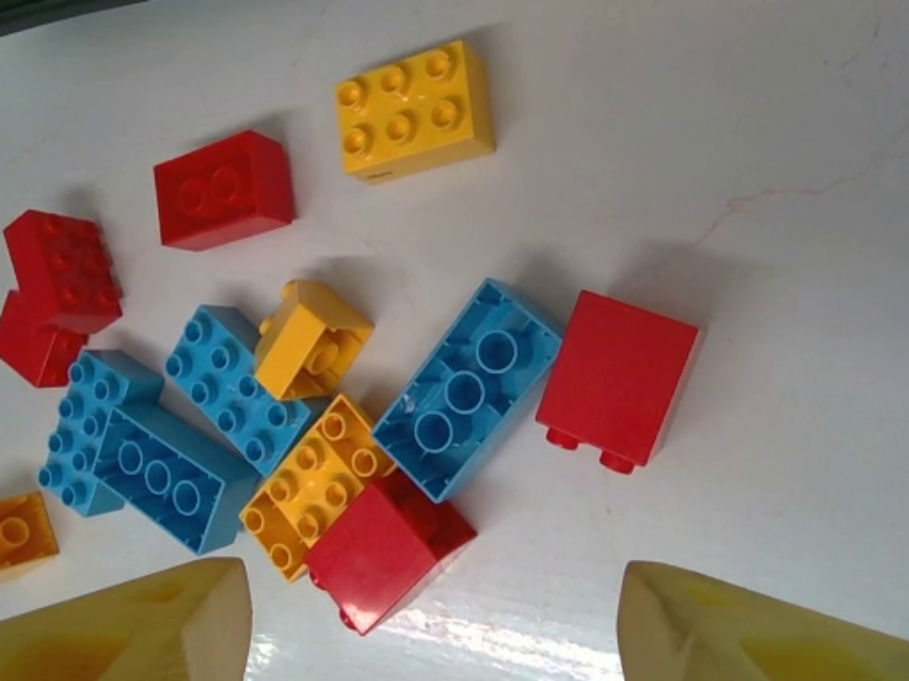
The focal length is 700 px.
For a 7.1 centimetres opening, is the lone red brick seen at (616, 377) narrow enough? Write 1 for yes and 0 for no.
1
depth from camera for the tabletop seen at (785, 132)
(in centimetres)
19.3
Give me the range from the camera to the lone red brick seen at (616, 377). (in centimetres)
18.2
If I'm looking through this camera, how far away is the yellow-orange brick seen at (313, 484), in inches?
9.3
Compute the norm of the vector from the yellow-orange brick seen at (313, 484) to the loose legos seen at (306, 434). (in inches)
0.7
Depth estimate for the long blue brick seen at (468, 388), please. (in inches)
8.4
